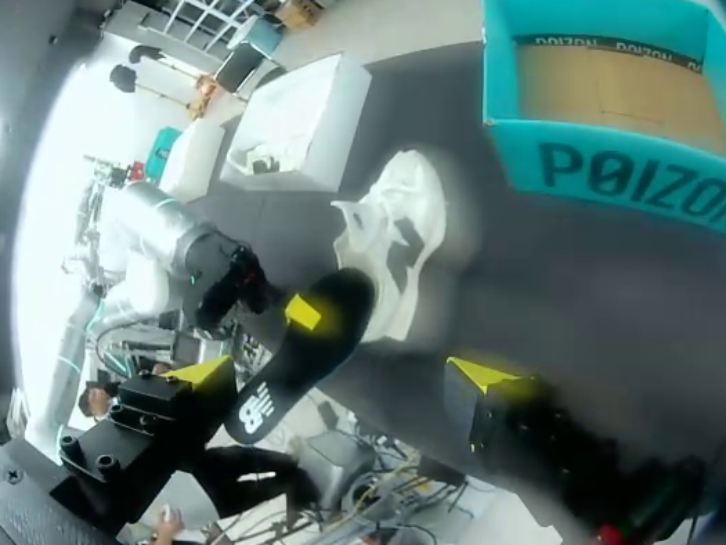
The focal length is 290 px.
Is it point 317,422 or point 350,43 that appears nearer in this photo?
point 317,422

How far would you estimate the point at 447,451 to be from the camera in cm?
34.9

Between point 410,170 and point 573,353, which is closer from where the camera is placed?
point 573,353

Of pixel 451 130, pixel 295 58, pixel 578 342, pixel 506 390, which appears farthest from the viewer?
pixel 295 58

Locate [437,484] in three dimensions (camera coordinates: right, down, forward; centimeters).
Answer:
(30.7, 83.8, 90.3)

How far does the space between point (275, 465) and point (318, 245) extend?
127.3 cm

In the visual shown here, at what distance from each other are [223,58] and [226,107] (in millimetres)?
1245

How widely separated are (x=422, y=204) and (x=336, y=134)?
0.818ft

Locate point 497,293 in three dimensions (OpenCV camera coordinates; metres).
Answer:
(0.174, 0.029, 0.351)

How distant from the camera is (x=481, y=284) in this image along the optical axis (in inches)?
14.39

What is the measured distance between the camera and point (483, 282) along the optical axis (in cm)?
36.5

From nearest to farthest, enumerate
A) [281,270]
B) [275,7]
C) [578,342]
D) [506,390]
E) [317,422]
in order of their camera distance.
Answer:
[506,390]
[578,342]
[281,270]
[317,422]
[275,7]

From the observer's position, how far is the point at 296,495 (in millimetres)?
921

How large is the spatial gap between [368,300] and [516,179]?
0.244 metres

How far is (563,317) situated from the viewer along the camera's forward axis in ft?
0.963

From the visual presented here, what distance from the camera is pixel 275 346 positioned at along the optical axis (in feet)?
1.966

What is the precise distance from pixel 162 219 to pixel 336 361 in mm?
299

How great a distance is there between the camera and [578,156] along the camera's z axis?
0.694ft

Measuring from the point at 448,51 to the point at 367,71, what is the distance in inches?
8.08

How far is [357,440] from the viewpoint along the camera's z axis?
1.137 meters

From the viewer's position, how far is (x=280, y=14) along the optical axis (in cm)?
208.2

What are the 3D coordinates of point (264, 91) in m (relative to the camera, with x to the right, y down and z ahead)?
(-0.270, -0.504, 0.671)
